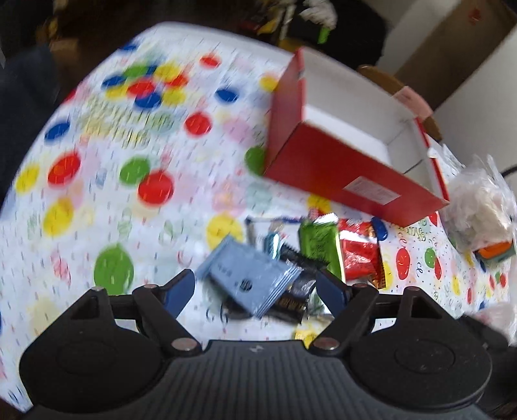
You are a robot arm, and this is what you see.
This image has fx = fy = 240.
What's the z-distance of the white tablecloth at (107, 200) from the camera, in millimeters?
232 millimeters

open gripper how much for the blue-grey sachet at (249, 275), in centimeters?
5.5 centimeters

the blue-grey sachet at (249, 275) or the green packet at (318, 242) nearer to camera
The blue-grey sachet

